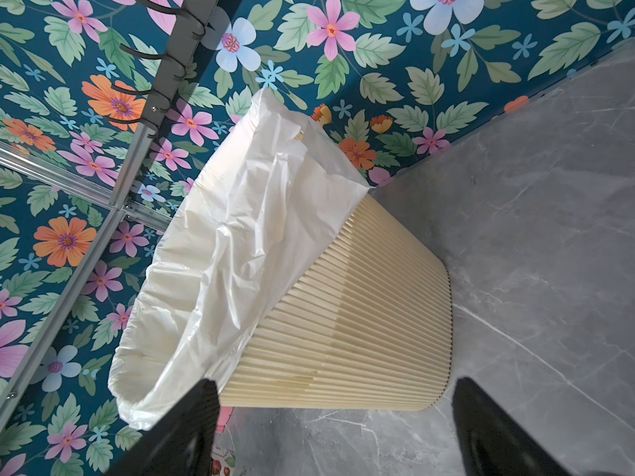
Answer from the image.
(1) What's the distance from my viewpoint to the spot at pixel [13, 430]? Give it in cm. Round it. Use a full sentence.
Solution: The camera is separated from the spot at pixel [13, 430] by 60 cm.
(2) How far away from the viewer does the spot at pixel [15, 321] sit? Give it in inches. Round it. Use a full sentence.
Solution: From the viewpoint of this photo, the spot at pixel [15, 321] is 25 in away.
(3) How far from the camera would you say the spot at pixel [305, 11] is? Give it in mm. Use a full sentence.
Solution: Looking through the camera, the spot at pixel [305, 11] is about 367 mm away.
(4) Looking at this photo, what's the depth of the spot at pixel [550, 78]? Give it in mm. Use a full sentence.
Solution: Measured from the camera, the spot at pixel [550, 78] is 380 mm away.
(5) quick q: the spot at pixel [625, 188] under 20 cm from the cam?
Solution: no
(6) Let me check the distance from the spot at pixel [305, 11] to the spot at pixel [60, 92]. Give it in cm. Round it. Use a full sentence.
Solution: The Euclidean distance from the spot at pixel [305, 11] to the spot at pixel [60, 92] measures 47 cm.
